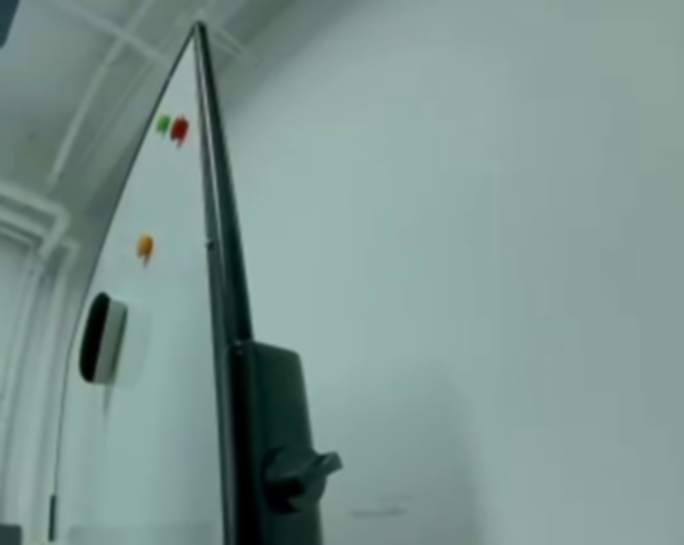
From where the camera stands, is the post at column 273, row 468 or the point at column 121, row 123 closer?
The post at column 273, row 468 sits closer.
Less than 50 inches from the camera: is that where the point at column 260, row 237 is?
Yes
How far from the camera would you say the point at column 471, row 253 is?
The camera is 26.0 inches from the point at column 471, row 253.
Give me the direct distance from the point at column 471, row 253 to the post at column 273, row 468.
Roughly 24.3 inches in a straight line.
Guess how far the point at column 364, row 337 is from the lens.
The camera is 26.5 inches from the point at column 364, row 337.
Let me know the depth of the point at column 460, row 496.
That's 17.9 inches.
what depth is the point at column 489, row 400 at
Estimated at 20.4 inches.
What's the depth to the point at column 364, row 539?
That's 18.3 inches.
